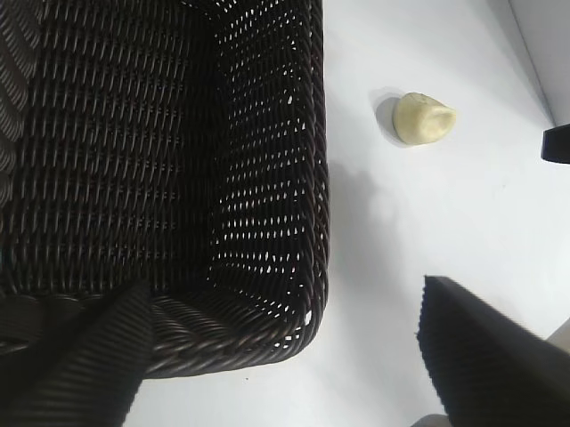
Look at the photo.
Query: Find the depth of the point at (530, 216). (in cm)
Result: 72.3 centimeters
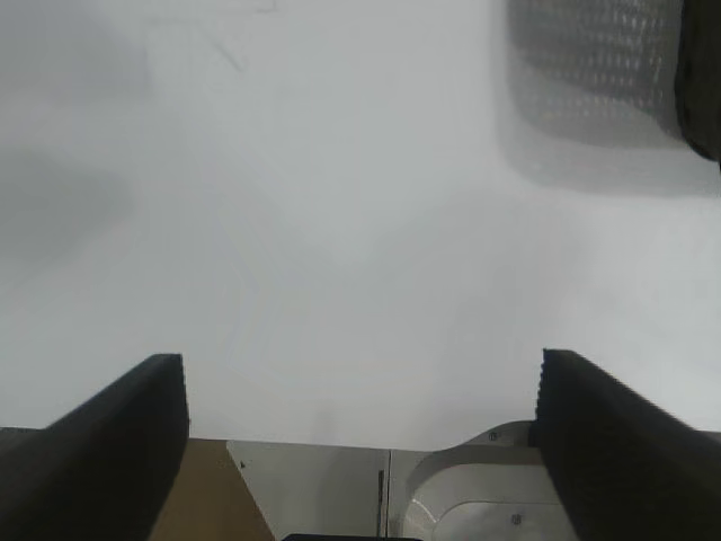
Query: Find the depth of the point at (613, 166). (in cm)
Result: 33.7 centimeters
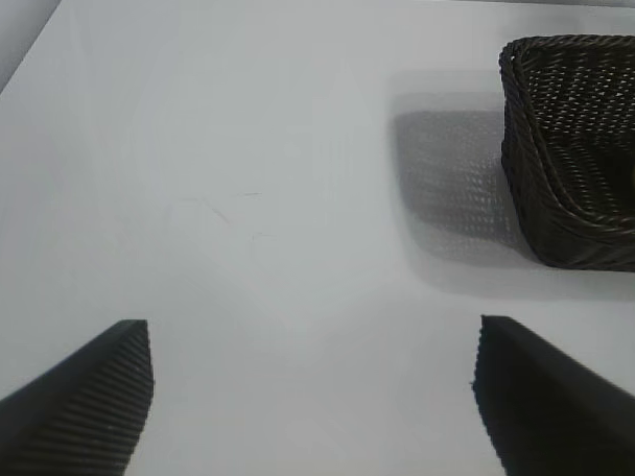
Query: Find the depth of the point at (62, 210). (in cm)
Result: 44.1 centimeters
